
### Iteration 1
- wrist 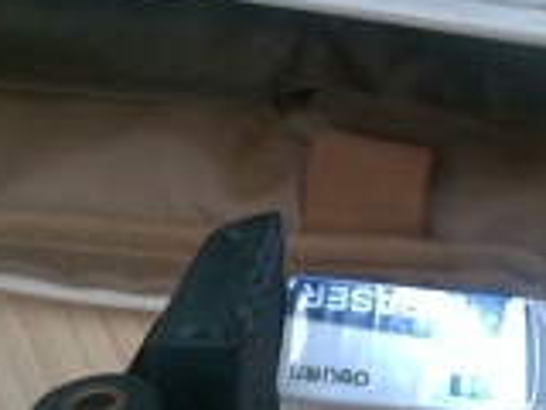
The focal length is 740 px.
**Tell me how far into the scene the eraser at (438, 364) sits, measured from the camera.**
8.0 cm.

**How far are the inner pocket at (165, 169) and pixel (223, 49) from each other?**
3.5 cm.

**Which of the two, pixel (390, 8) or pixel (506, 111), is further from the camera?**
Pixel (506, 111).

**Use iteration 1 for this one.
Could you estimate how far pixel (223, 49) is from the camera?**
18.9 cm.

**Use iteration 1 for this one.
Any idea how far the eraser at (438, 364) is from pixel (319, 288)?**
1.6 cm.


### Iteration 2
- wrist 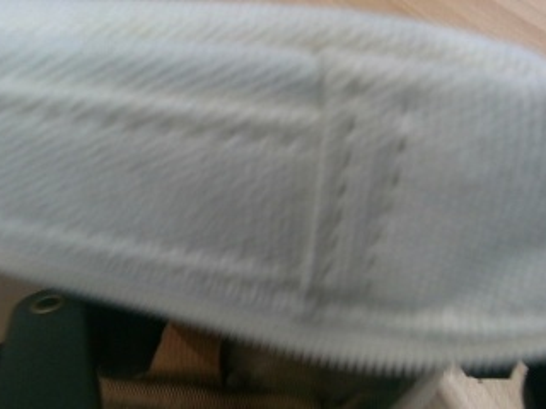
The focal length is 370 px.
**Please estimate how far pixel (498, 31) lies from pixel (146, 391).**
19.1 cm.

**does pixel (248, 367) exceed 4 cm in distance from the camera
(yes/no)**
Yes.


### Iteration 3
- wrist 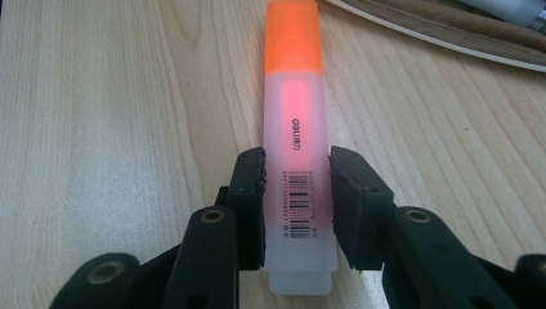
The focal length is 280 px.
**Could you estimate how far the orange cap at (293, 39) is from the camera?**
9.8 cm.

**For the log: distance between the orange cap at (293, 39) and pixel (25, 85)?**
13.2 cm.

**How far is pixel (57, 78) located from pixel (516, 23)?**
21.5 cm.

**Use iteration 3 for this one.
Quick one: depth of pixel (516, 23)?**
12.5 cm.

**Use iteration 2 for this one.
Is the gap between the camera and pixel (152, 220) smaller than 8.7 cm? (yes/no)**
Yes.

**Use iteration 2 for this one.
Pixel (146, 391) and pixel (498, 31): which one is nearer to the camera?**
Pixel (146, 391).

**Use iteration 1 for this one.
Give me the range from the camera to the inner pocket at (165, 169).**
17.8 cm.

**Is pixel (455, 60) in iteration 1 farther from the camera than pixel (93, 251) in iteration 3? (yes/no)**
Yes.

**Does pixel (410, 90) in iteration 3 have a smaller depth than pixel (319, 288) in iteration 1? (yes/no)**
No.

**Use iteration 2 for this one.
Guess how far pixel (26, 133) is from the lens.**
6.2 cm.

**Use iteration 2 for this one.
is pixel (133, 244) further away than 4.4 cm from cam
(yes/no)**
Yes.

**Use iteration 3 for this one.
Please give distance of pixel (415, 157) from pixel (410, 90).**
3.2 cm.

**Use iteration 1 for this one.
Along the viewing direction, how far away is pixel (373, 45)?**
17.9 cm.

